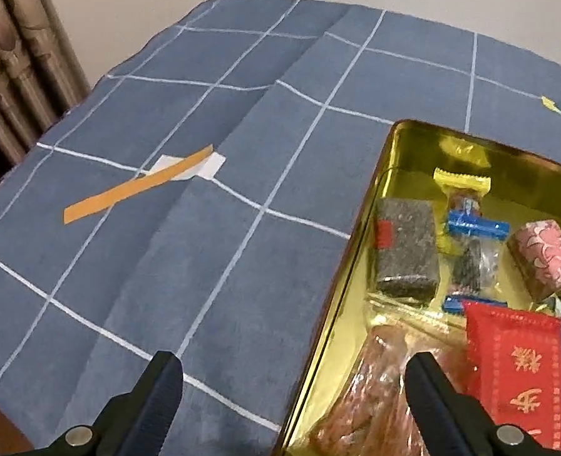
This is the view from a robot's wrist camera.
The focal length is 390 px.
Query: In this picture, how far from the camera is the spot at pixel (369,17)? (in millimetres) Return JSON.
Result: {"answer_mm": 442}
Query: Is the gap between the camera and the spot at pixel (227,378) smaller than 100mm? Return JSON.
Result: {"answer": false}
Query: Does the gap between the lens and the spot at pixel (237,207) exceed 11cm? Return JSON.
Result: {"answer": true}
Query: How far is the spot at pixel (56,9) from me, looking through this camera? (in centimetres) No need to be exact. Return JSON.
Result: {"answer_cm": 70}
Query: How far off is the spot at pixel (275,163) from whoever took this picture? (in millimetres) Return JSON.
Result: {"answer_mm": 291}
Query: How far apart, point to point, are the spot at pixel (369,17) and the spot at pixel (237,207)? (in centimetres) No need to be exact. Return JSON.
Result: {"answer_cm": 35}
